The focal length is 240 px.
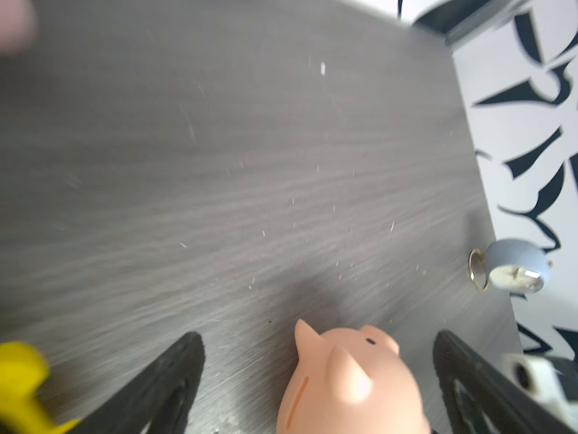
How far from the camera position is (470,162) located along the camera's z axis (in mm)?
482

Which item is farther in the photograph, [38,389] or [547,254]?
[547,254]

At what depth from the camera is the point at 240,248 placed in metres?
0.221

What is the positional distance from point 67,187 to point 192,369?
0.492 ft

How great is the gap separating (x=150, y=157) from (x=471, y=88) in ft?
2.199

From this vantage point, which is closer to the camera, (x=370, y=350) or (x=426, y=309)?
(x=370, y=350)

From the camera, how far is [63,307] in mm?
165

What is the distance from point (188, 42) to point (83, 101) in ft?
0.319

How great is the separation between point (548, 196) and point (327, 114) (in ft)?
1.719

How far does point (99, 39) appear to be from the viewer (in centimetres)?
19.2

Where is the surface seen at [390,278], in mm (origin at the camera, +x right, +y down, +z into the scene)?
(135, 75, 309)

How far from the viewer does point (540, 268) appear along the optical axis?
1.117ft

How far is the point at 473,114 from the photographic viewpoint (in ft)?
1.735

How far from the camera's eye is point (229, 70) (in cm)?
24.0

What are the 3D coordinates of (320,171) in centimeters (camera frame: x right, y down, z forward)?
(3.9, -5.0, 27.6)

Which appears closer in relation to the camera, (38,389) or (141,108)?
(38,389)

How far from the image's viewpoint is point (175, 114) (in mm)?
210

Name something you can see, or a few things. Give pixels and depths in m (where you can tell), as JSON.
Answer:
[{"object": "yellow piggy bank", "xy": [2, 379]}, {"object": "peach-pink piggy bank", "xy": [350, 382], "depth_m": 0.155}]
